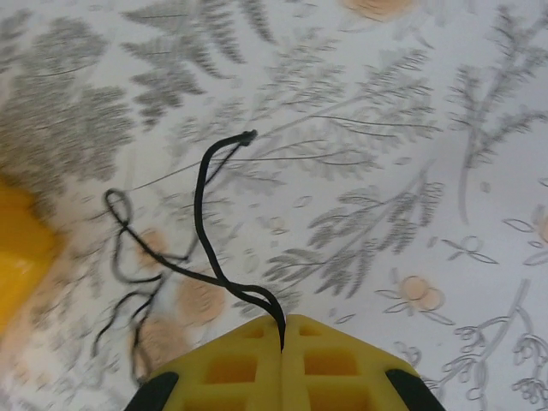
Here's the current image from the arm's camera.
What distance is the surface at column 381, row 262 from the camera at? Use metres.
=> Its depth is about 0.146 metres.
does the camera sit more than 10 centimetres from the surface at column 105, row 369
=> Yes
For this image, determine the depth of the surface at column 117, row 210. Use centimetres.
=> 18.9 centimetres from the camera.
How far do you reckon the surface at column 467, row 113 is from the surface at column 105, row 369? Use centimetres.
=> 22.9 centimetres
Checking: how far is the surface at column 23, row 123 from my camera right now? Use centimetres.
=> Somewhere near 21.1 centimetres.
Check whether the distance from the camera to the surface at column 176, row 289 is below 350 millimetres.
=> Yes
